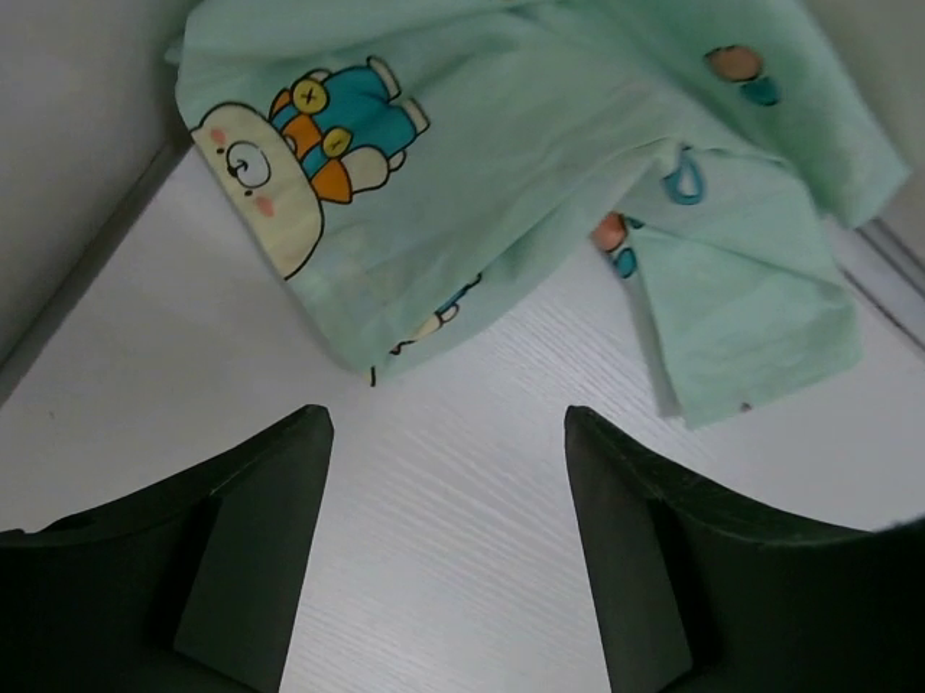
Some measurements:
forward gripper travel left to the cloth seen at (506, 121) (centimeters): 12
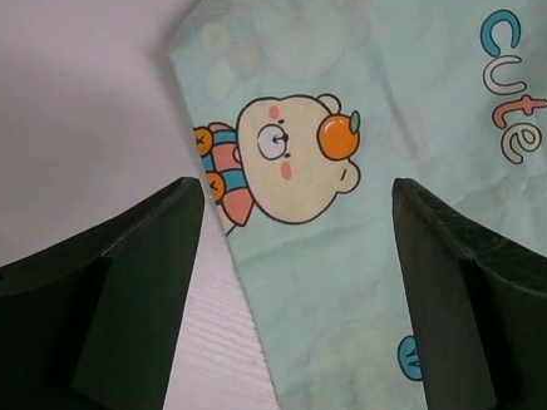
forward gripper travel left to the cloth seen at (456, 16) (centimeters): 14
